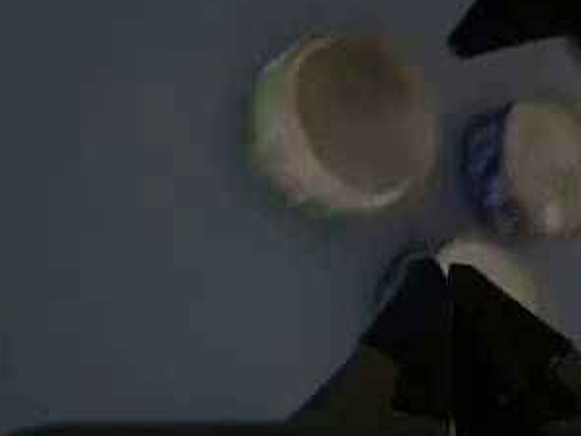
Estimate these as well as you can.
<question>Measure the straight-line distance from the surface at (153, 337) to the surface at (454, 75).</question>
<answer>22.0 centimeters</answer>
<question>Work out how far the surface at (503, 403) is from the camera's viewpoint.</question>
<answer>7.0 centimeters</answer>
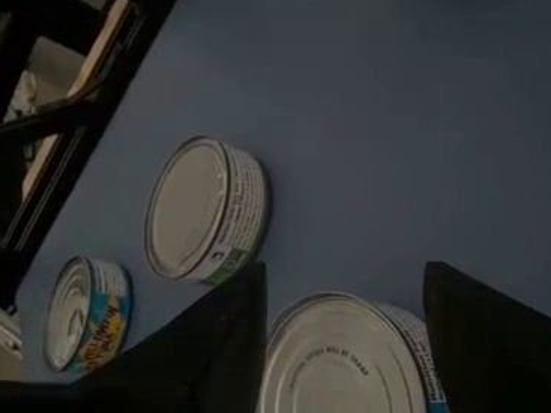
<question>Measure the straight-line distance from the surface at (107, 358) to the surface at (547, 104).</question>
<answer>31.8 centimeters</answer>
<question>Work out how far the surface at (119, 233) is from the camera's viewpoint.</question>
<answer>41.4 centimeters</answer>
